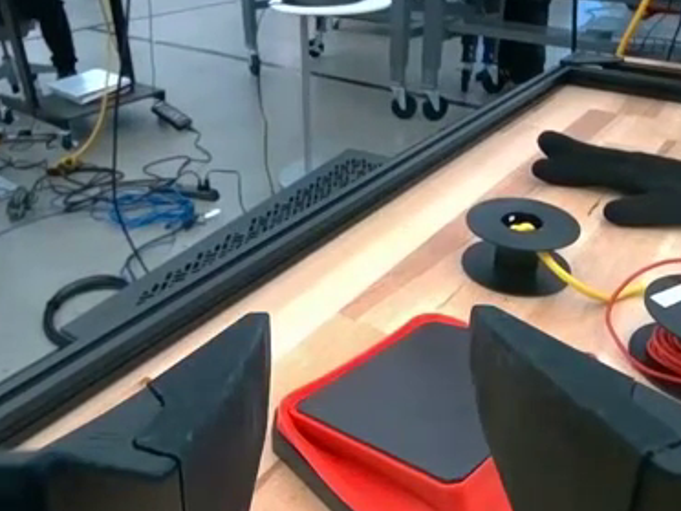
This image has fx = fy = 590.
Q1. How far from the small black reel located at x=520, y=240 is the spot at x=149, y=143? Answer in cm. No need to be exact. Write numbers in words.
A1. Two hundred forty-three centimetres

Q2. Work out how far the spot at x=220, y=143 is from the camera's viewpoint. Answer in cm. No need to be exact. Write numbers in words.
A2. Two hundred fifty-four centimetres

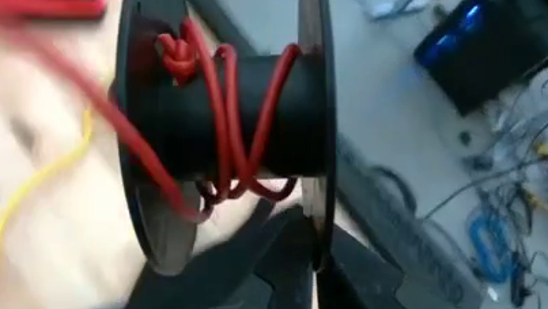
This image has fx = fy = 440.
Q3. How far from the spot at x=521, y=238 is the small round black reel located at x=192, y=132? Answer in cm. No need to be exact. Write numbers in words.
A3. Two hundred twenty-eight centimetres

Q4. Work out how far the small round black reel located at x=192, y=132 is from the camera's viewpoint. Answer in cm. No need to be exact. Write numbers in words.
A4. Ten centimetres

